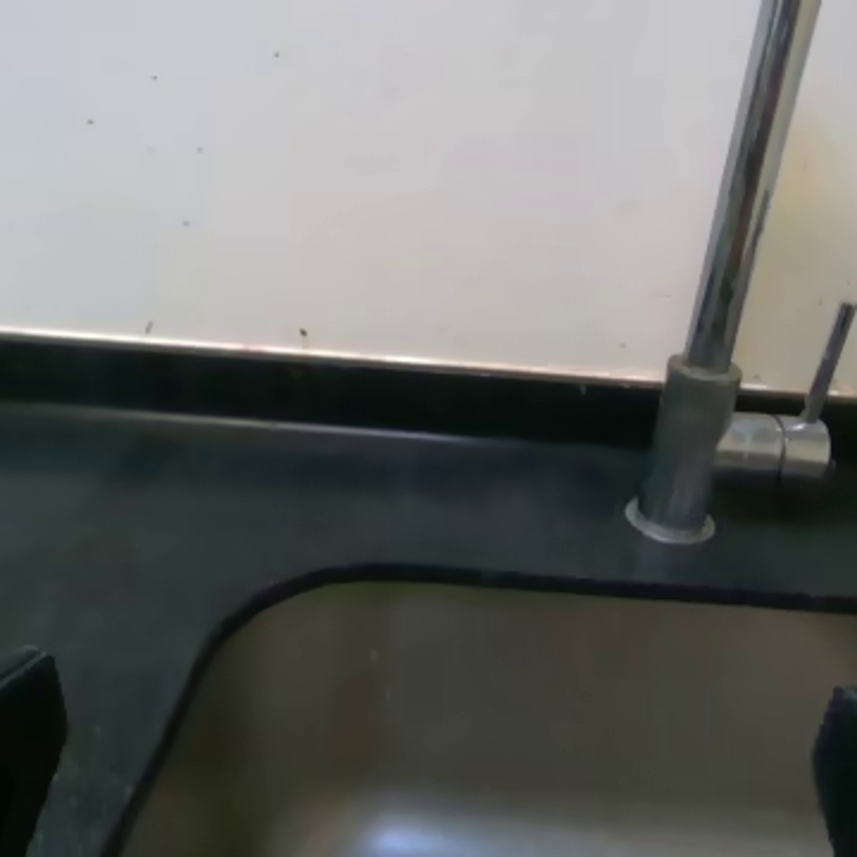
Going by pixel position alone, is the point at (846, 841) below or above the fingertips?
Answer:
Below.
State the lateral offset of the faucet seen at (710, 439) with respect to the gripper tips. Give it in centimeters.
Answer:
12.2cm to the right.
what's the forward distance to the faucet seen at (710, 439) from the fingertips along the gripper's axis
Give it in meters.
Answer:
0.280m.
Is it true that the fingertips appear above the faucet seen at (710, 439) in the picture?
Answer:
No.
